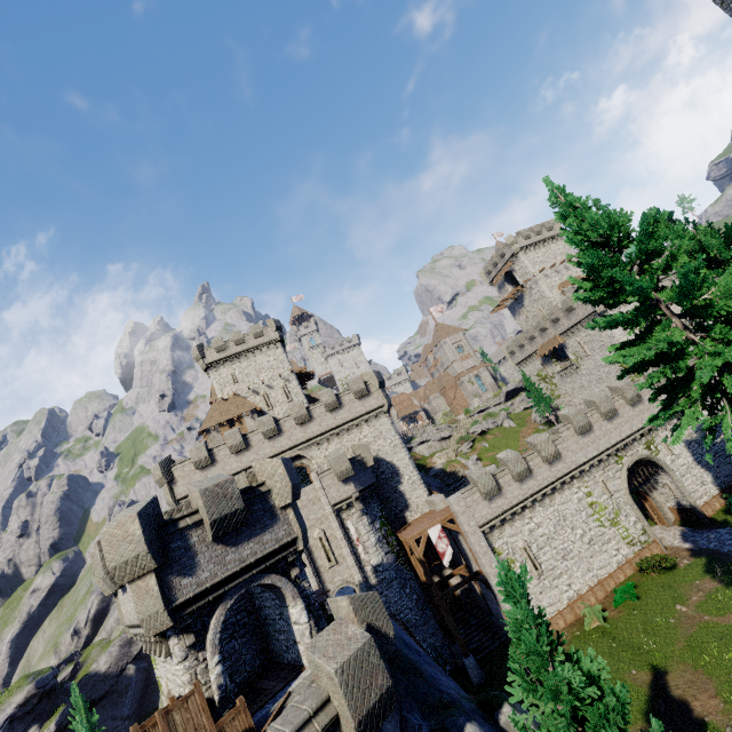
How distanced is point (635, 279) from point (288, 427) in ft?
92.1

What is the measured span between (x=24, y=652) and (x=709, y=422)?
109539 mm

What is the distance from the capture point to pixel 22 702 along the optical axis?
1726 inches

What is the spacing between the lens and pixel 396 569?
2784 cm

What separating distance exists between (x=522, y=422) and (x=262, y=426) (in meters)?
49.0

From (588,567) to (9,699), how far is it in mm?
66316

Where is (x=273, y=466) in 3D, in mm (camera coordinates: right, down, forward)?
(-3821, 4153, 15188)

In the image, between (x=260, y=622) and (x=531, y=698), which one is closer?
(x=531, y=698)

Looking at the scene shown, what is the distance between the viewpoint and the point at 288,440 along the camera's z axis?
32.9 metres

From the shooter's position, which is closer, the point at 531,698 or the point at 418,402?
the point at 531,698

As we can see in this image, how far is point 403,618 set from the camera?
26.2 m

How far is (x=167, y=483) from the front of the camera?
30203mm

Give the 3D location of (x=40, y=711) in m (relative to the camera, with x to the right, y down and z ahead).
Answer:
(-40.04, 42.57, 45.03)

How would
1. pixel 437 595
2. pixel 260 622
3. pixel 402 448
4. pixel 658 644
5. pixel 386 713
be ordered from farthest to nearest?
1. pixel 402 448
2. pixel 437 595
3. pixel 658 644
4. pixel 260 622
5. pixel 386 713

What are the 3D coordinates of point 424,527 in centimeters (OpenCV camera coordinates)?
(435, 1194, 2700)

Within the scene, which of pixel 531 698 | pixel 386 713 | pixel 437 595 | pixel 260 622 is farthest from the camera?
pixel 437 595

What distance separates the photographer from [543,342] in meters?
55.2

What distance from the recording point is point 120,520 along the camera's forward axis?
11.6m

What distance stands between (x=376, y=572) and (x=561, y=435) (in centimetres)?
1815

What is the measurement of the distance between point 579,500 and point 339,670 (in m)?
26.7

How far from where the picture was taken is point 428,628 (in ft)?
88.8

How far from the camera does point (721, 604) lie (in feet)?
68.4

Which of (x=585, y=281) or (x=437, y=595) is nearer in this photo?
(x=585, y=281)
